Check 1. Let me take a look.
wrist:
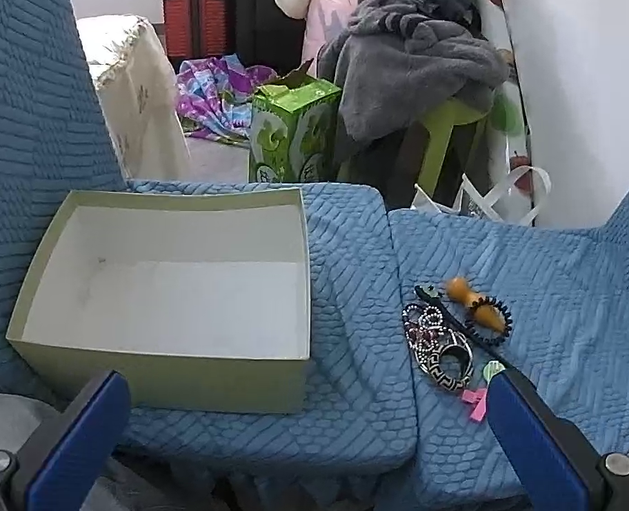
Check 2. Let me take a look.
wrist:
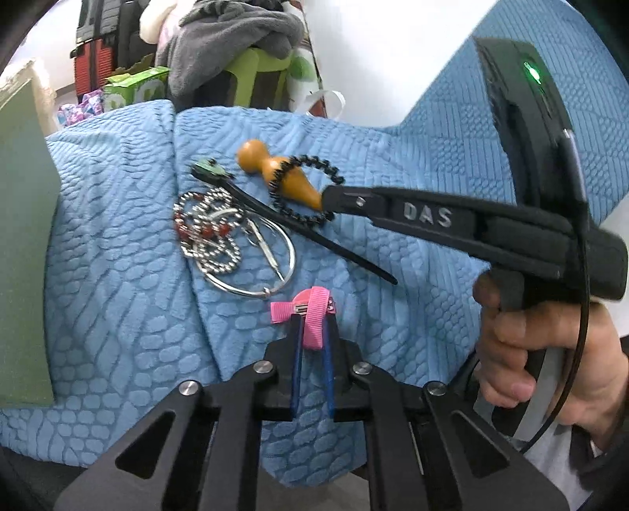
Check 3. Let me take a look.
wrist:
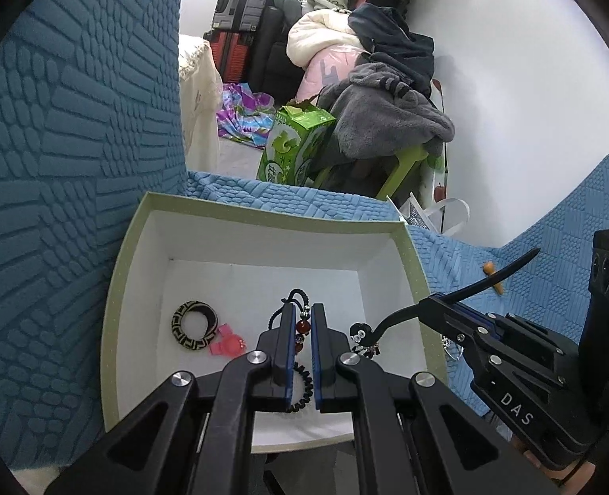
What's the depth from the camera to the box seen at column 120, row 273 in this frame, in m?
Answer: Approximately 0.128m.
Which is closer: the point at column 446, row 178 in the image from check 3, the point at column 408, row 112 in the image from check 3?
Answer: The point at column 408, row 112 in the image from check 3 is closer.
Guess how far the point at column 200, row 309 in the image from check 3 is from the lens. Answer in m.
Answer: It's roughly 0.223m from the lens.
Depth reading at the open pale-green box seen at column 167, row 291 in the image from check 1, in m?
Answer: Around 0.433m.
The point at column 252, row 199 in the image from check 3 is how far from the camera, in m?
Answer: The camera is 0.329m from the point at column 252, row 199 in the image from check 3.
